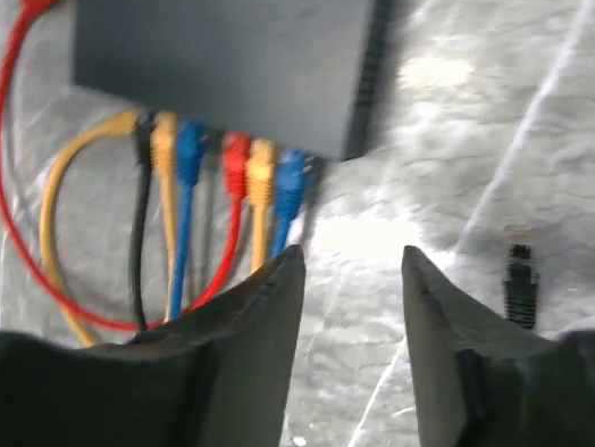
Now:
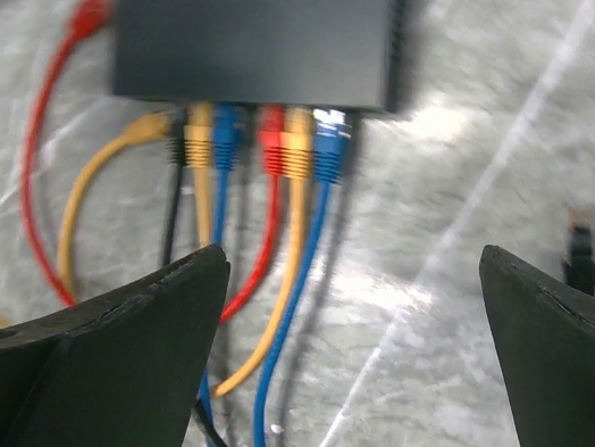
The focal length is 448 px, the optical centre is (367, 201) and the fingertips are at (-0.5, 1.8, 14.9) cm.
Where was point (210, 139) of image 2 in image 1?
[175, 151]
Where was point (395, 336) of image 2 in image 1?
[404, 354]
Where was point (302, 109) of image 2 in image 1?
[266, 139]
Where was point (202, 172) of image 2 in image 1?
[168, 180]
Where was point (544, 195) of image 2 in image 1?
[550, 209]
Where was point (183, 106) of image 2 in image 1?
[148, 112]
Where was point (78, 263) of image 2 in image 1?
[60, 256]
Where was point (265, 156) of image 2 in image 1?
[229, 179]
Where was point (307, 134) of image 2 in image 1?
[270, 164]
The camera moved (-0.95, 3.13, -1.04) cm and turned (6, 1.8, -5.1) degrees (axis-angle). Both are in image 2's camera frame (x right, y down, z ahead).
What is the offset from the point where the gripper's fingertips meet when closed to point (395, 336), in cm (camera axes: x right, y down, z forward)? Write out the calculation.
In image 1: (404, 354)
Lens distortion: small
Corrected for the turn = (404, 354) rotated by (-6, -1.8, 5.1) degrees = (375, 410)
Shift in y = 410 - 336 = 74 px
Pixels from centre = 410 - 201 = 209 px
Depth = (focal length * move down - pixels from centre * move ahead) / shift = (448 * 3.13 - 209 * (-1.04)) / 74 = (1402.24 - (-217.36)) / 74 = 1619.6 / 74 = 21.9 cm
Right of the camera = (x - centre x) * depth / focal length = (395 - 367) * 21.9 / 448 = 1.4 cm
Down from the camera = (y - centre y) * depth / focal length = (336 - 201) * 21.9 / 448 = 6.6 cm
From the fingertips = (right, down, depth) - fingertips = (1.4, 6.6, 21.9) - (-0.5, 1.8, 14.9) = (1.9, 4.8, 7.0) cm
Would closing now pinch that exact spot? no
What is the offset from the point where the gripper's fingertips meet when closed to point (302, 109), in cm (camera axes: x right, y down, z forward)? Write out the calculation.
In image 1: (266, 139)
Lens distortion: small
Corrected for the turn = (266, 139) rotated by (-6, -1.8, 5.1) degrees = (256, 177)
Shift in y = 177 - 109 = 68 px
Pixels from centre = 177 - 201 = -24 px
Depth = (focal length * move down - pixels from centre * move ahead) / shift = (448 * 3.13 - (-24) * (-1.04)) / 68 = (1402.24 - 24.96) / 68 = 1377.28 / 68 = 20.3 cm
Right of the camera = (x - centre x) * depth / focal length = (302 - 367) * 20.3 / 448 = -2.9 cm
Down from the camera = (y - centre y) * depth / focal length = (109 - 201) * 20.3 / 448 = -4.2 cm
From the fingertips = (right, down, depth) - fingertips = (-2.9, -4.2, 20.3) - (-0.5, 1.8, 14.9) = (-2.4, -6.0, 5.4) cm
Would closing now pinch that exact spot? no
